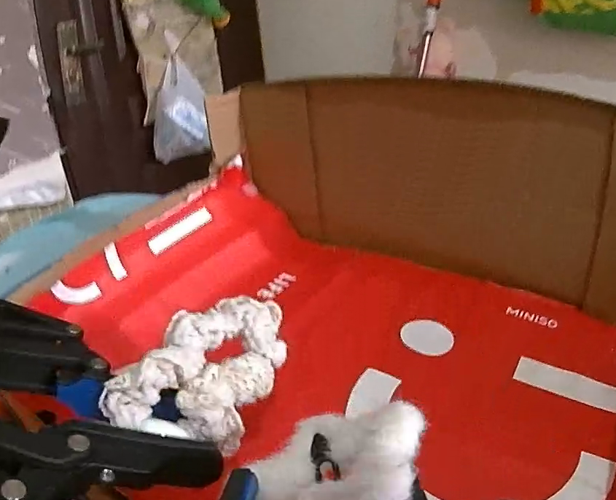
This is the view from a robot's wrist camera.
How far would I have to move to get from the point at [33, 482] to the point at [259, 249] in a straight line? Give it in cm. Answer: Roughly 27.0 cm in a straight line.
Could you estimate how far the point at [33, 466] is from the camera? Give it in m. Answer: It's roughly 0.093 m from the lens.
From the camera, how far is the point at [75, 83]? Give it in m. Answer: Roughly 1.059 m.
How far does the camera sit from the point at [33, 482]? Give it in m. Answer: The point at [33, 482] sits about 0.088 m away.
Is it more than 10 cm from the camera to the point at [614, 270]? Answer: yes
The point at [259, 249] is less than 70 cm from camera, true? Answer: yes
